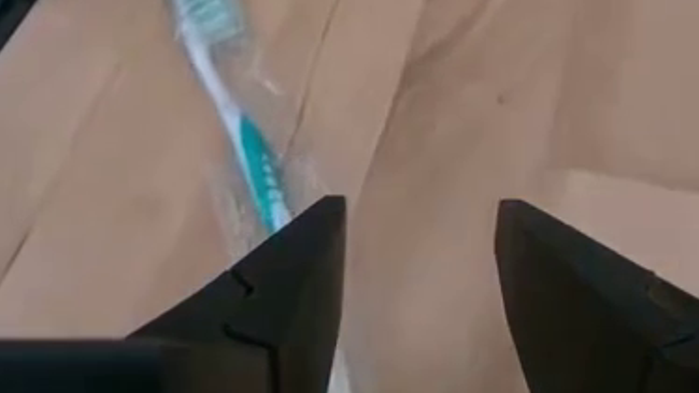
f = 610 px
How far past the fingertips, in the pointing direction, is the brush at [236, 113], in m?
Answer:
0.079
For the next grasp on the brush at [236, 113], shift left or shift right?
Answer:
left
